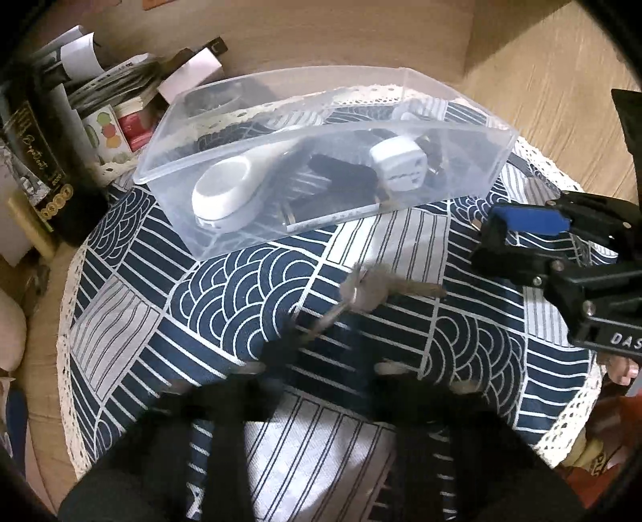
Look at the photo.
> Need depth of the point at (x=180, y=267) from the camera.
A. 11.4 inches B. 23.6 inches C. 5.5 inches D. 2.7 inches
C.
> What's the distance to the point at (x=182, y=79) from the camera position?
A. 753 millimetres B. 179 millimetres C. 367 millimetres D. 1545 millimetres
B.
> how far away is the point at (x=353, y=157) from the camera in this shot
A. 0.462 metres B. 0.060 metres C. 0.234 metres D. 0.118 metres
D.
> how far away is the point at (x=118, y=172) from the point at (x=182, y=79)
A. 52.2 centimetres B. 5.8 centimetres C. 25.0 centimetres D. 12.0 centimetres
D.
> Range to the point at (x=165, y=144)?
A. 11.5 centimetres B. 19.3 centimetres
A.
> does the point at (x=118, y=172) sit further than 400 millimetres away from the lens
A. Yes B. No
B.
